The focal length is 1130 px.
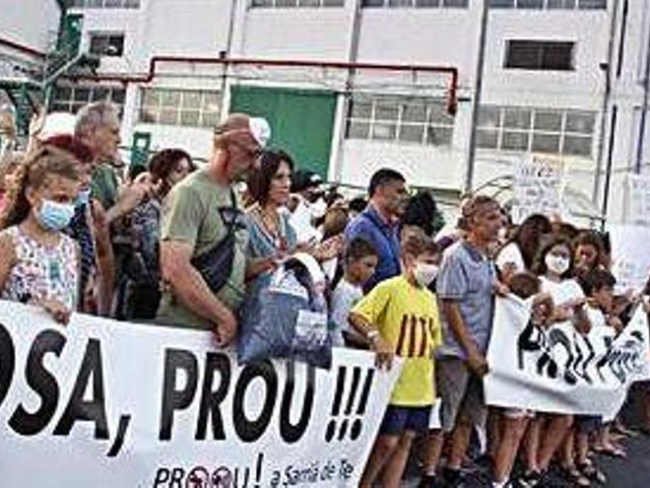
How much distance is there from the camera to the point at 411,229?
21.6ft

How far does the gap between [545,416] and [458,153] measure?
2219 cm

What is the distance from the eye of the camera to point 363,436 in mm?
5364

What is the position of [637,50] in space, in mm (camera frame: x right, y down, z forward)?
(7669, -4735, 27870)

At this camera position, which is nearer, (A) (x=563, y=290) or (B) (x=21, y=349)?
(B) (x=21, y=349)

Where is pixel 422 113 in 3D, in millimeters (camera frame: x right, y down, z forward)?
(2586, -3432, 29873)

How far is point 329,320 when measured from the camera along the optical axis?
4.94m

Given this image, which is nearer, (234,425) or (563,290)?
(234,425)

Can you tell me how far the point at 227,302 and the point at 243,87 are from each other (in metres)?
28.4

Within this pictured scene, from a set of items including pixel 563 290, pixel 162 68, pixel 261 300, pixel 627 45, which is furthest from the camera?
pixel 162 68

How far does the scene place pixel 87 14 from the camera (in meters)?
35.7

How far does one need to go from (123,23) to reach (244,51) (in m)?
4.70

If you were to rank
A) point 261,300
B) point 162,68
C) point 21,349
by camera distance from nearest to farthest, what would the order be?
point 21,349, point 261,300, point 162,68

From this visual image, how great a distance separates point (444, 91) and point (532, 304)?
75.7 feet

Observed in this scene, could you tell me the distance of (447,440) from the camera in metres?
6.83

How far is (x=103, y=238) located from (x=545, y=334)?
3293 mm

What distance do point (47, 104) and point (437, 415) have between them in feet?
96.1

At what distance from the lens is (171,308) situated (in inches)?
173

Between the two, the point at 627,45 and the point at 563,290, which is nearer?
the point at 563,290

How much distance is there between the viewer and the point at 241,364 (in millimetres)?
4377

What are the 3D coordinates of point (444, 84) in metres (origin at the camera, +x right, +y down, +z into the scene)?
(3.13, -4.17, 29.59)

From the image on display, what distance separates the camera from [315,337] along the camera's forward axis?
4453 millimetres

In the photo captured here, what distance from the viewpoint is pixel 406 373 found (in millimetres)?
5654
